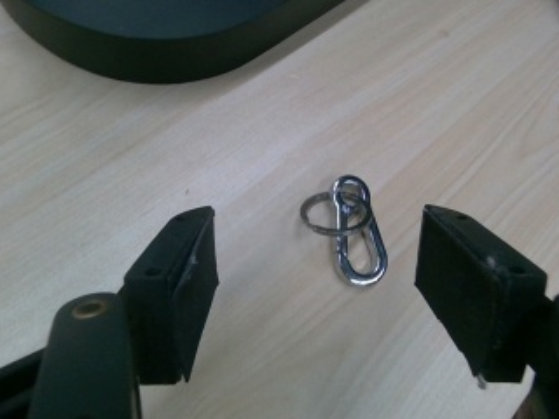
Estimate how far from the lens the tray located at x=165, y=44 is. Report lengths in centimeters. 14.9 cm
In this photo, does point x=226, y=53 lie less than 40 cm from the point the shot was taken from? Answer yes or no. Yes
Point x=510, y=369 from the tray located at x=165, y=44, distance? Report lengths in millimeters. 152 mm
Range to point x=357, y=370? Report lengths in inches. 5.9 in
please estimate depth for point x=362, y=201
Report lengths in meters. 0.169 m
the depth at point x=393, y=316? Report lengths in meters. 0.160 m
